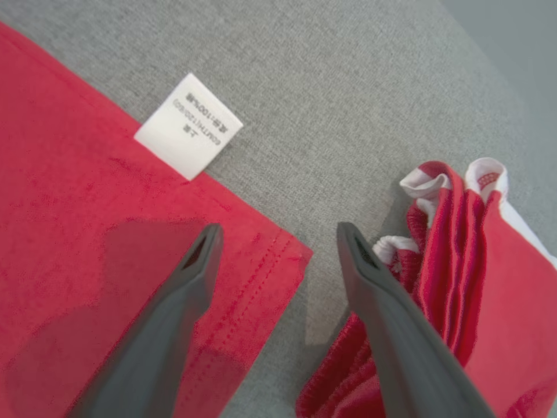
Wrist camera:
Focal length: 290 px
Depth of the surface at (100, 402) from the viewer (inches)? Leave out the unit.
2.0
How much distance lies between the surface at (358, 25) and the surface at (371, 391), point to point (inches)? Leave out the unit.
7.2
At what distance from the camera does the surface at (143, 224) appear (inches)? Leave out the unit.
4.3
